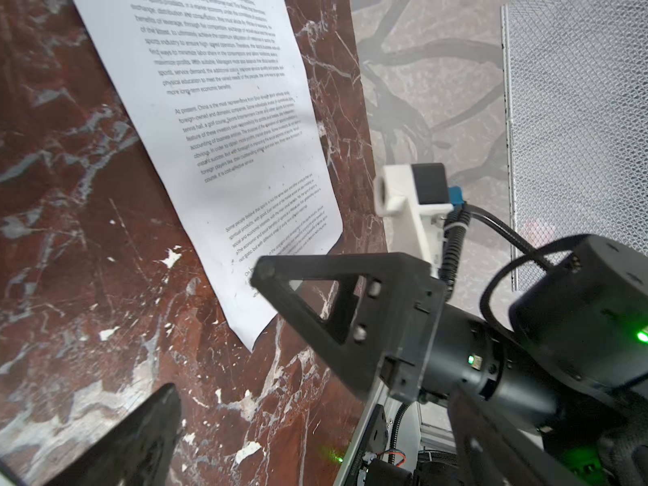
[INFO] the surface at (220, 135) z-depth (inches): 8.1
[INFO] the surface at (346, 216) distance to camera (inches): 15.3
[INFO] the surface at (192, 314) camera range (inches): 7.1
